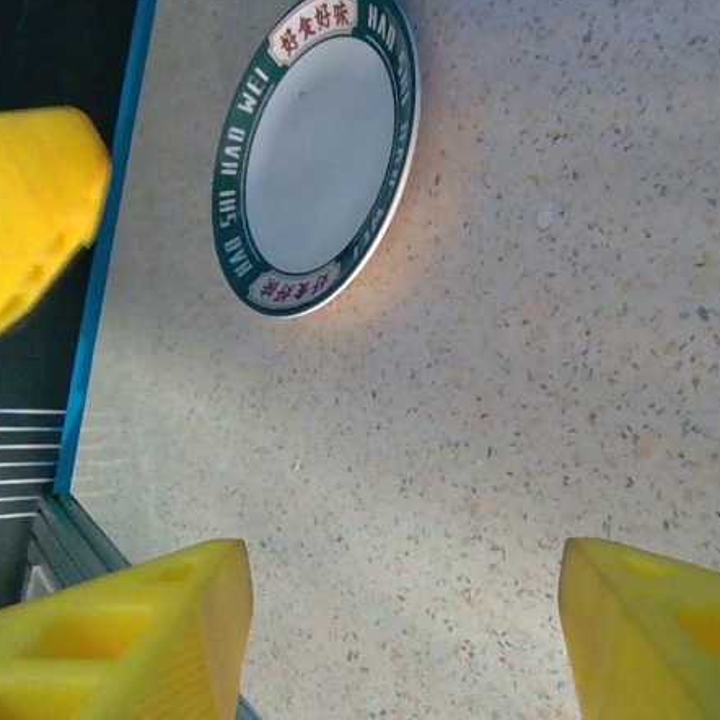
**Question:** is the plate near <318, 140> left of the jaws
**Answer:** Yep

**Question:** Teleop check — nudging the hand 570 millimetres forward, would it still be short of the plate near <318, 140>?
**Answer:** Nope

